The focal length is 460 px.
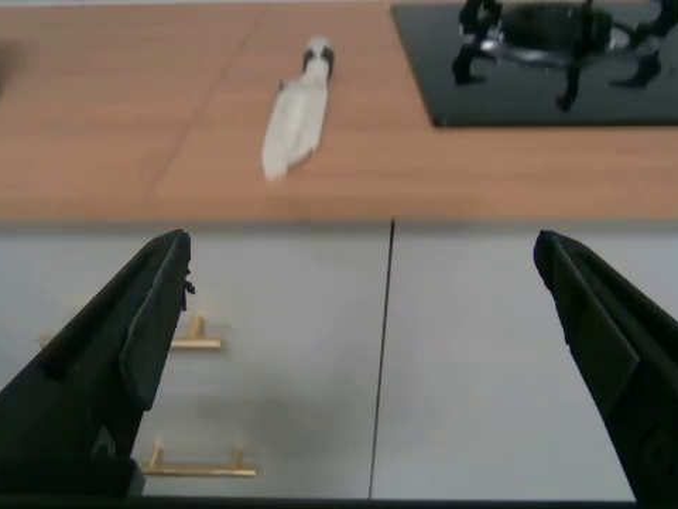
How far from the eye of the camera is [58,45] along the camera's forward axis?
0.490 meters

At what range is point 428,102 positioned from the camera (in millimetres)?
364

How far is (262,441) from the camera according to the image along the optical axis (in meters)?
0.524

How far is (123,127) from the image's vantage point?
0.349 meters

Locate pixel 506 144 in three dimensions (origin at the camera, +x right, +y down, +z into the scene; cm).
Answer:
(11.8, -7.8, 32.6)

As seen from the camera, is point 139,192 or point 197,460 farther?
point 197,460

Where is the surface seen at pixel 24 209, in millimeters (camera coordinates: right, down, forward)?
(-209, -30, 300)

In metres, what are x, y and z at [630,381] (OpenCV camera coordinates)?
(0.054, 0.024, 0.086)

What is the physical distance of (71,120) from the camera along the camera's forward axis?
0.361m

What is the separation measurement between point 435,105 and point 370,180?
107mm

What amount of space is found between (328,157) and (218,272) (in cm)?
11.8

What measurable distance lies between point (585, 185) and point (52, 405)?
12.20 inches

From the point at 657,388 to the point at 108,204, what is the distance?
0.302 meters

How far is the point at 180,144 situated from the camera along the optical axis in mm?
327

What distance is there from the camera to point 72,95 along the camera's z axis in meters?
0.394

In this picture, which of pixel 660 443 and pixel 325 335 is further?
pixel 325 335

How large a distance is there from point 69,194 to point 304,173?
15.5cm

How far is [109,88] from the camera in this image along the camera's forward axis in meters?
0.398

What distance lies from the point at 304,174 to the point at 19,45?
16.90 inches

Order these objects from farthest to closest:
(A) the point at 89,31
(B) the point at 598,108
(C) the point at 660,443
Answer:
1. (A) the point at 89,31
2. (B) the point at 598,108
3. (C) the point at 660,443

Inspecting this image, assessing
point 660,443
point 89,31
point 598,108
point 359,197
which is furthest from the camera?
point 89,31

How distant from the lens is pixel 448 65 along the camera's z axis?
417 mm

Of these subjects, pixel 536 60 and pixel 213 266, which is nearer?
pixel 213 266
